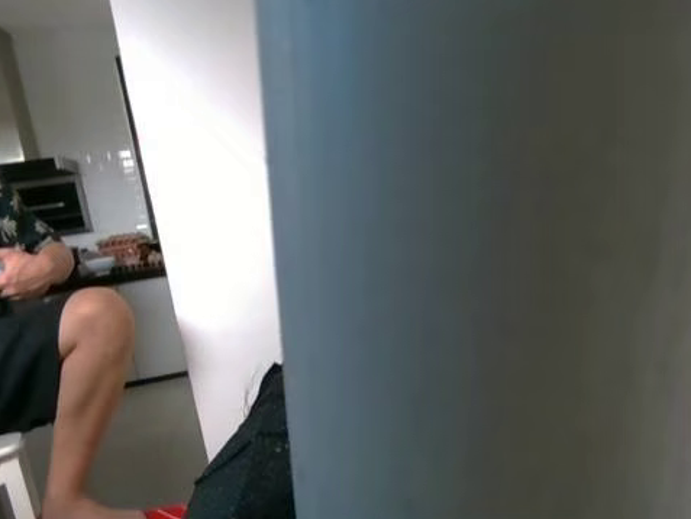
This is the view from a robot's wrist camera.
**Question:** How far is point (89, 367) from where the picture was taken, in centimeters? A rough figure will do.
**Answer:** 106

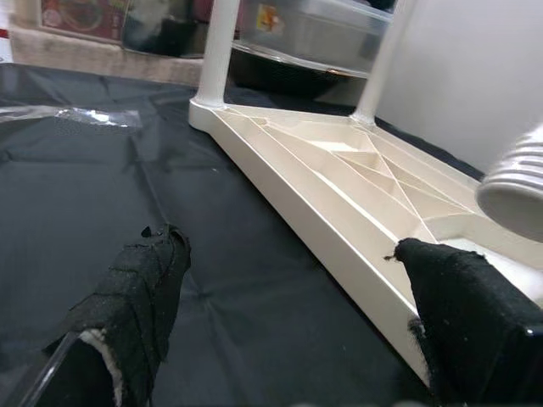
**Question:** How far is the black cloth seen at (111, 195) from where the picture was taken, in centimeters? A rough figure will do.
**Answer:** 30

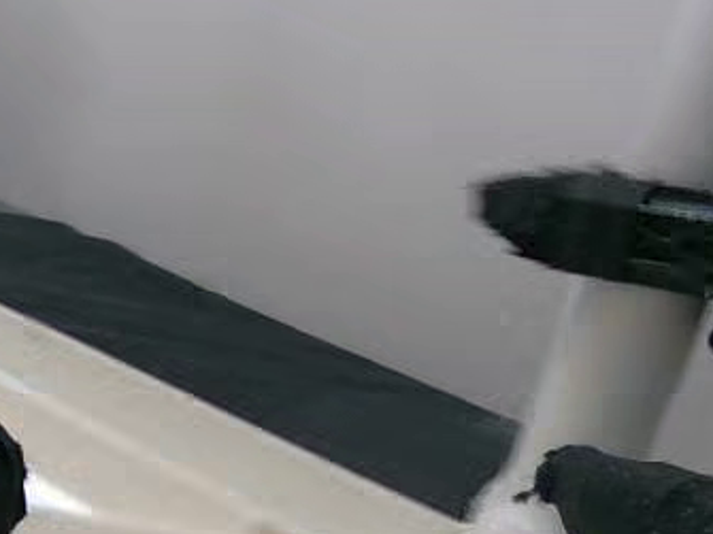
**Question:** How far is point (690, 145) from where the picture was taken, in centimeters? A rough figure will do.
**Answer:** 27

